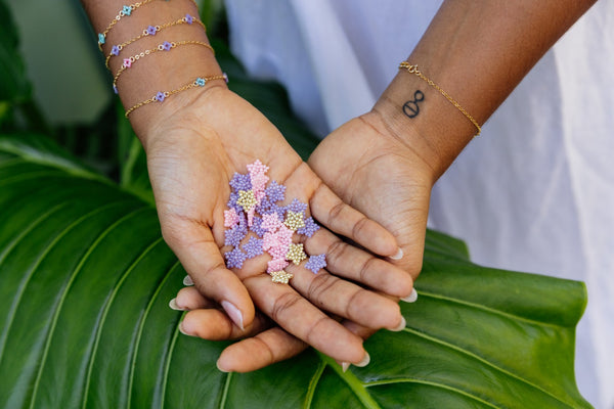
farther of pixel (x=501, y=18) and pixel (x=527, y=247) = pixel (x=527, y=247)
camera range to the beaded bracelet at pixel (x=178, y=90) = 0.394 meters
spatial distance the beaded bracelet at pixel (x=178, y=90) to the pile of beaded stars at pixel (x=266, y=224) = 0.088 meters
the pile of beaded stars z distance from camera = 0.379 meters
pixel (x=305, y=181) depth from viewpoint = 0.381 meters
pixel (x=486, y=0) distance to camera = 0.362 meters
